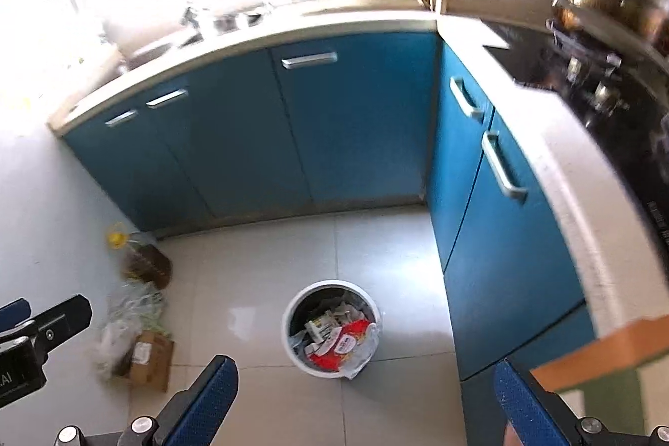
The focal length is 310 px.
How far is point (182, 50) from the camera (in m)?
0.570
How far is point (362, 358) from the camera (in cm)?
69.4
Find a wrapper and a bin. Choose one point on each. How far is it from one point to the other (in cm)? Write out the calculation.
Wrapper: pixel (351, 346), depth ~ 74.0 cm
Bin: pixel (290, 326), depth ~ 74.6 cm
Offset in the image plane ~ 15.9 cm
Depth offset = 74.6 - 74.0 = 0.6 cm
Total distance = sqrt(offset in the image plane**2 + depth offset**2) = sqrt(15.9**2 + 0.6**2) = 15.9 cm
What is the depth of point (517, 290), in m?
0.422
